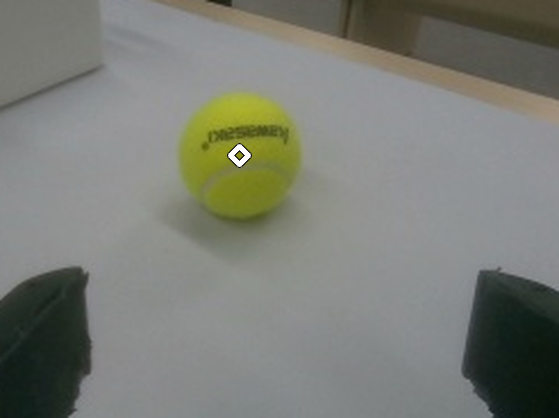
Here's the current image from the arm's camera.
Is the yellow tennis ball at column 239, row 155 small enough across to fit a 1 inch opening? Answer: No.
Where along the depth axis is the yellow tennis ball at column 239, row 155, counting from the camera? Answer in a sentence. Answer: The range from the camera to the yellow tennis ball at column 239, row 155 is 10 inches.
